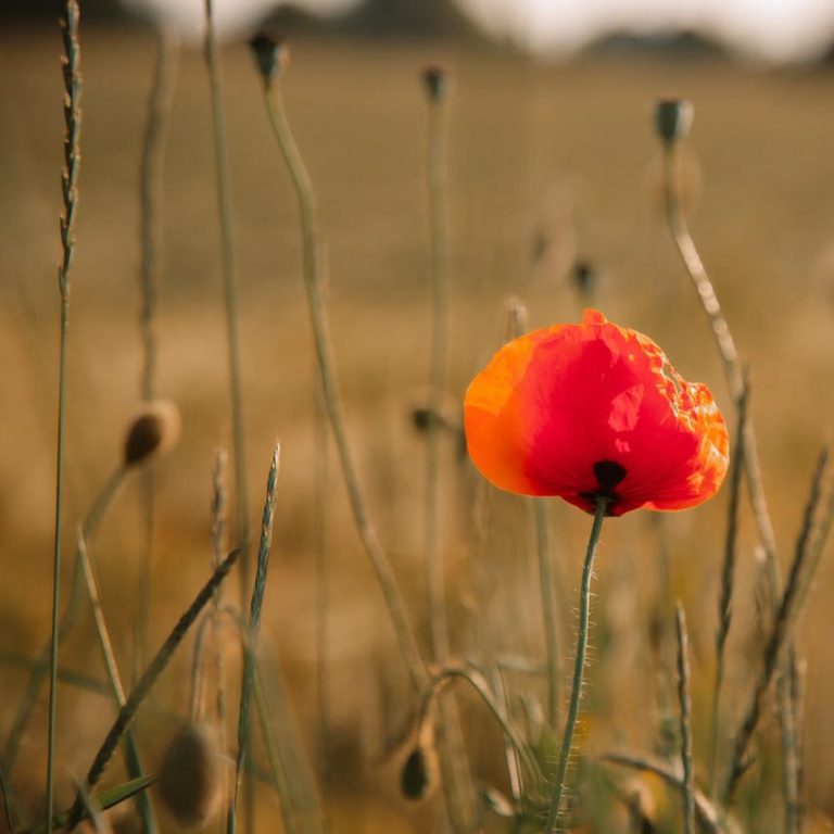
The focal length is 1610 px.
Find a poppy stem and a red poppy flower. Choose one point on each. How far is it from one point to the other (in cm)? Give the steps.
Poppy stem: at (577, 662), depth: about 37.0 cm
Red poppy flower: at (595, 420), depth: about 39.1 cm
Gap across the image: about 5.6 cm
Depth gap = 39.1 - 37.0 = 2.1 cm
Distance = sqrt(gap across the image^2 + depth gap^2) = sqrt(5.6^2 + 2.1^2) = 6.0 cm
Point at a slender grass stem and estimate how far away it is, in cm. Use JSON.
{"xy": [149, 300], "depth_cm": 50.2}
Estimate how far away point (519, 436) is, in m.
0.399
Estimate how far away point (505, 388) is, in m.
0.401
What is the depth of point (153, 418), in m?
0.497
